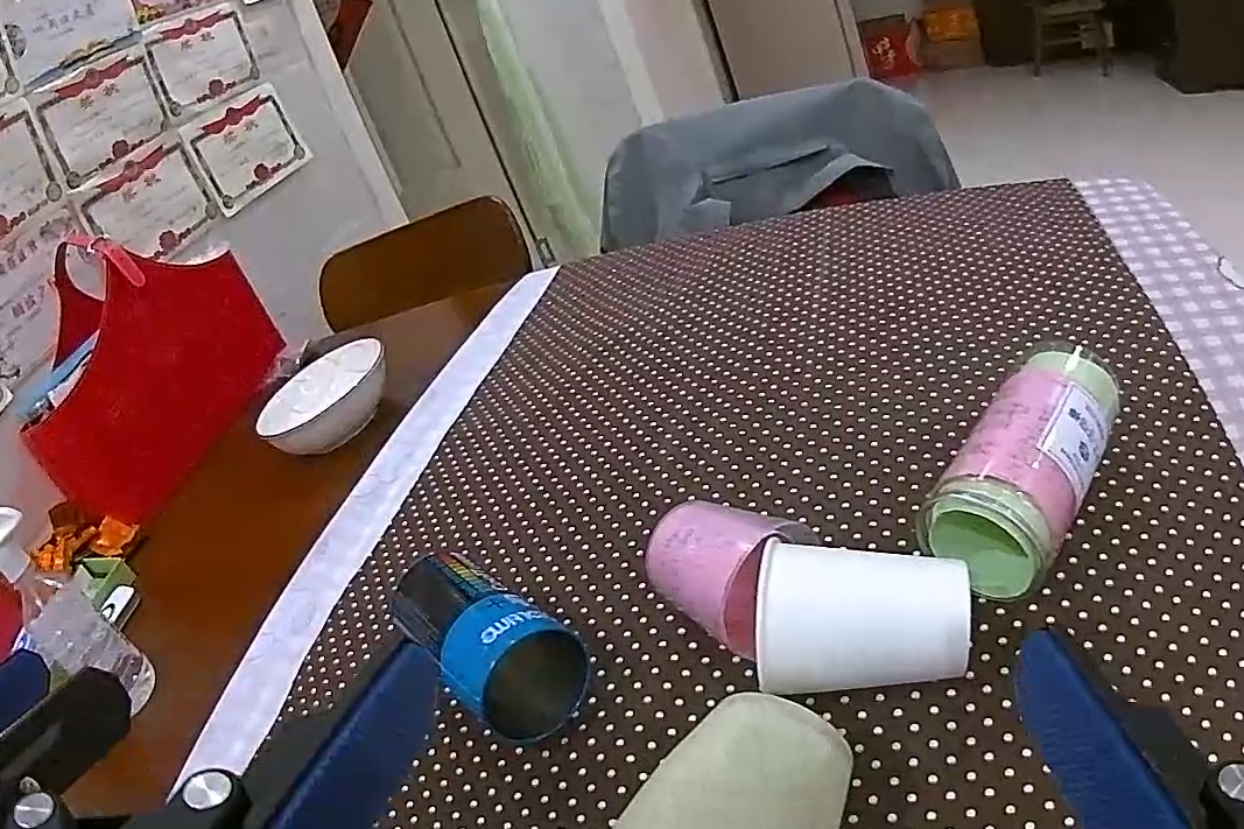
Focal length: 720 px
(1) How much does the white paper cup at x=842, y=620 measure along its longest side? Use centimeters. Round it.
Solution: 9 centimeters
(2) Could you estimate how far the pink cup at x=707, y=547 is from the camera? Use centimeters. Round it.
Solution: 33 centimeters
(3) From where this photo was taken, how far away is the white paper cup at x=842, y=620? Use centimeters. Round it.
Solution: 28 centimeters
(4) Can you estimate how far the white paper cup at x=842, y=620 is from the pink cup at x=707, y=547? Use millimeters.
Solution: 78 millimeters
